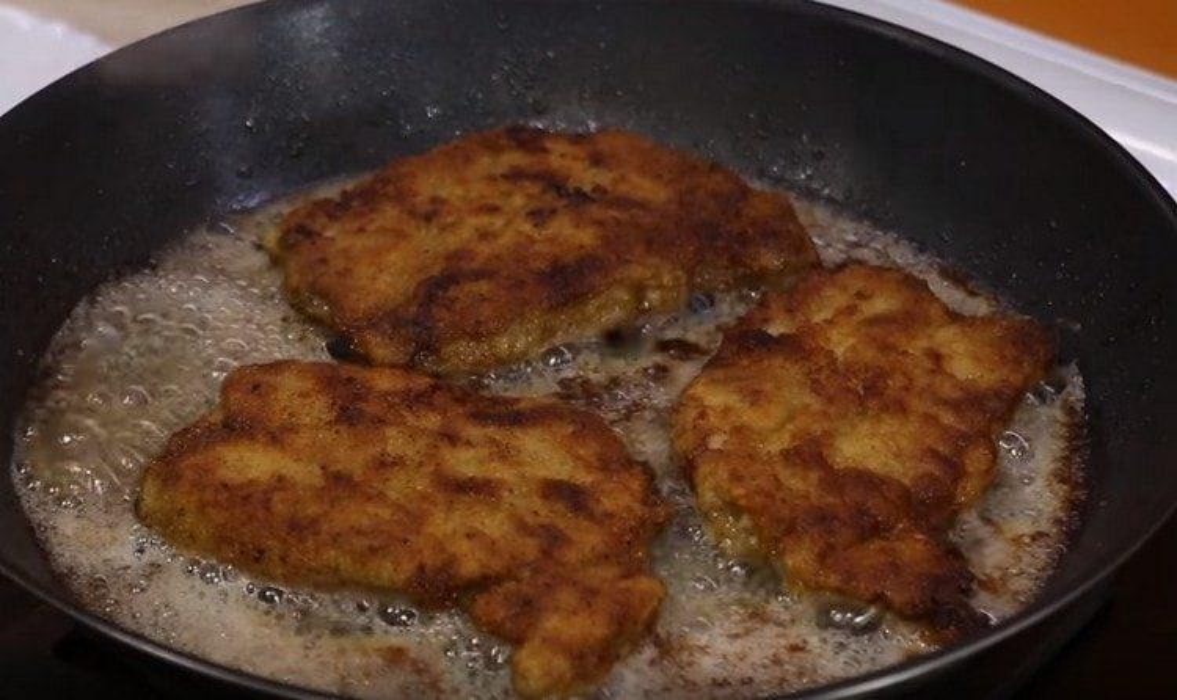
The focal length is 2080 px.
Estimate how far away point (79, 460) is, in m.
0.498
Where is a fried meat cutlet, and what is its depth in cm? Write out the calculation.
Pixel: (524, 245)
Edges: (284, 273), (793, 217)
Size in the image = √((793 − 284)² + (273 − 217)²) = 512 px
Real size ≈ 13.5 cm
Depth = focal length × real size ÷ size in the image = 2080 × 13.5 ÷ 512 = 54.8 cm
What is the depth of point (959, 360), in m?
0.512
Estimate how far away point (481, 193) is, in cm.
56.5
